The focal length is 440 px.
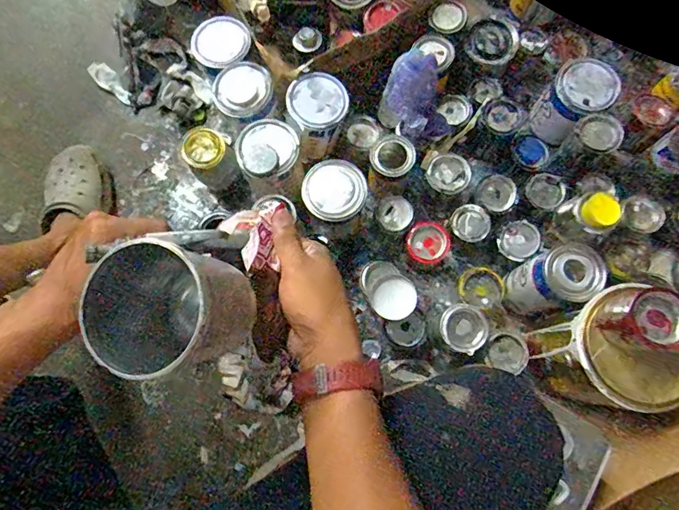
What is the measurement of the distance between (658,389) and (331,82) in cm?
65.0

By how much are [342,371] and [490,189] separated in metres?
0.556

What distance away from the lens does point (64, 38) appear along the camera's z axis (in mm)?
1039

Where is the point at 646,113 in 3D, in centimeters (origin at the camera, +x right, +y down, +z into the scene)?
(56.9, -26.1, 82.3)

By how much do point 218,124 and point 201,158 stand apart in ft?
0.554

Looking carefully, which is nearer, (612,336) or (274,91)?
(612,336)

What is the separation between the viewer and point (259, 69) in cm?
77.5

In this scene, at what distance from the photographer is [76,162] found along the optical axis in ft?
2.655

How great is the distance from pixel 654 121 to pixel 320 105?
0.611 m

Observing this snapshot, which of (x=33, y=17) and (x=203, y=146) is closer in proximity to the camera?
(x=203, y=146)

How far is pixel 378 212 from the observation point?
0.778 metres

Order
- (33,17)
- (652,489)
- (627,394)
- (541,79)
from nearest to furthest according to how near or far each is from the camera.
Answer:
(627,394) < (652,489) < (541,79) < (33,17)

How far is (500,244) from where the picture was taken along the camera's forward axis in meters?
0.758

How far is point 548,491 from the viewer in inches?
14.09

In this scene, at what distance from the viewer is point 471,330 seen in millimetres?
699

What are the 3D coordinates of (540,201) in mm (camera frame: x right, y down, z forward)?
(357, -94, 787)

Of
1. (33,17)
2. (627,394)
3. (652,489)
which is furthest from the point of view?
(33,17)

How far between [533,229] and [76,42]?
3.606ft

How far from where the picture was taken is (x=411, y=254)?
2.528ft

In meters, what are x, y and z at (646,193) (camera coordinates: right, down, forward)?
(0.517, -0.103, 0.749)

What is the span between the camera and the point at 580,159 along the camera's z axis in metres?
0.776

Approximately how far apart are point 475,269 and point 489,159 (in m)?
0.221

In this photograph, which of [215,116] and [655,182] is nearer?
[655,182]
